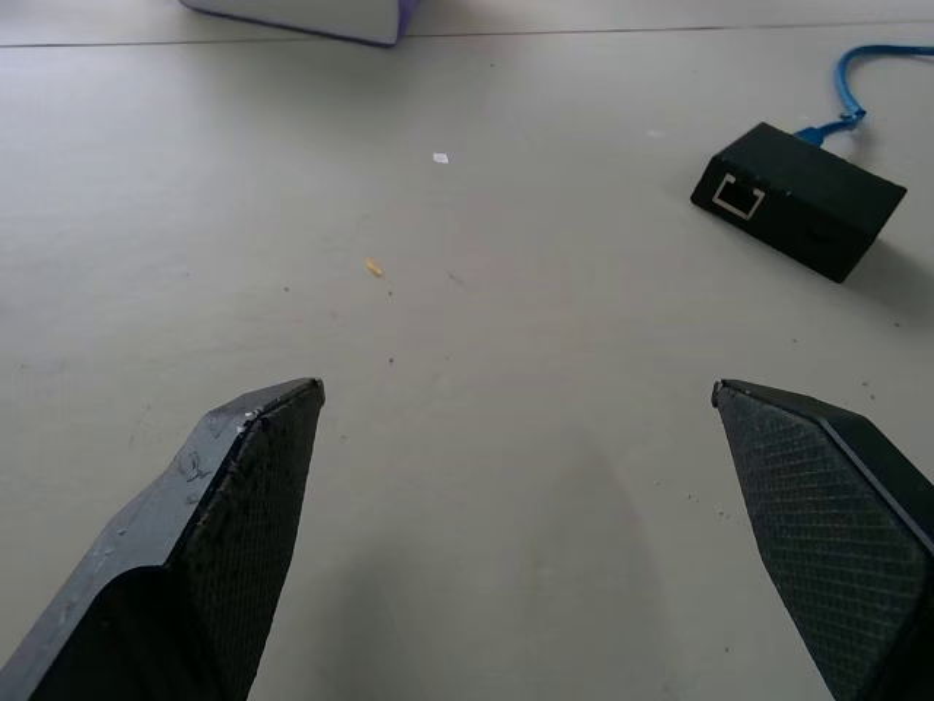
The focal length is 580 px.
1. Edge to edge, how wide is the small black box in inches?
2.1 inches
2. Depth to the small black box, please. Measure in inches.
7.2 inches
